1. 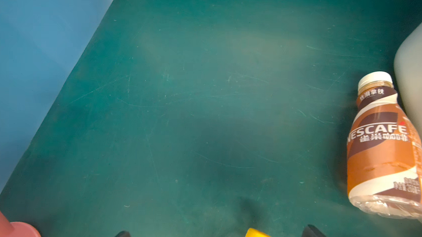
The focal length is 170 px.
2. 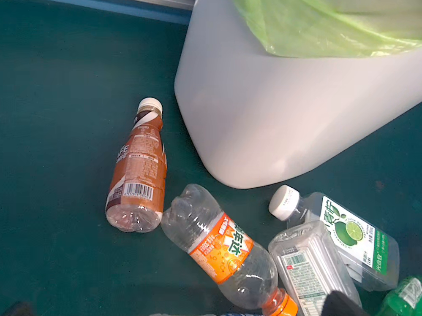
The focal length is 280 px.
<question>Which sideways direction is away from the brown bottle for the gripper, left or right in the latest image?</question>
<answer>Right</answer>
